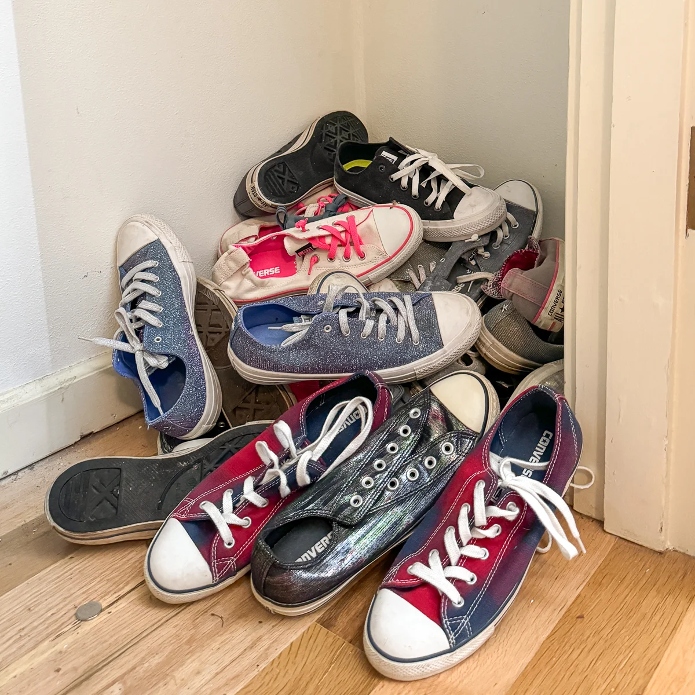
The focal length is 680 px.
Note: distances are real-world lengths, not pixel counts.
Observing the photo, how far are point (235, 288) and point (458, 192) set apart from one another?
0.44 metres

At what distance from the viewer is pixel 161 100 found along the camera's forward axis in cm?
118

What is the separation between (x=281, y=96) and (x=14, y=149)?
1.79 feet

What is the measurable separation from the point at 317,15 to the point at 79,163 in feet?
1.96

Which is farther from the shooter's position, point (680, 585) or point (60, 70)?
point (60, 70)

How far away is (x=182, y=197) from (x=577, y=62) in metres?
0.76

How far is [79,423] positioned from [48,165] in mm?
438

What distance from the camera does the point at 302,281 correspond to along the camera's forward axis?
1226 millimetres

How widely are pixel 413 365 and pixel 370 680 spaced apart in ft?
1.47

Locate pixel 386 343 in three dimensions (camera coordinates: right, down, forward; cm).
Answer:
(6, -1, 102)

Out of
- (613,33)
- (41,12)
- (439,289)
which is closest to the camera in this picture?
(613,33)

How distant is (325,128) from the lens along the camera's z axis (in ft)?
4.53

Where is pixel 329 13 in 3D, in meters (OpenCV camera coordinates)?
(-0.04, -0.69, 1.40)

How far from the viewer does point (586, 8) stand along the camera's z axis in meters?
0.72

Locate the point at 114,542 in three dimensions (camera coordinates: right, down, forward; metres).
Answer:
(-0.33, 0.27, 0.95)

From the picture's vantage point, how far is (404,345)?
3.36 feet

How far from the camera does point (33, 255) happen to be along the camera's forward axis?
1080 millimetres

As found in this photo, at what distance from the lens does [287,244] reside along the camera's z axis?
123 cm

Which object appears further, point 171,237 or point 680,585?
point 171,237

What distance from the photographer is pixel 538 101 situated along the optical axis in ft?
4.16

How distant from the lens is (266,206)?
132cm

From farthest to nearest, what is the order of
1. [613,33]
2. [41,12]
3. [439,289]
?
[439,289] > [41,12] > [613,33]
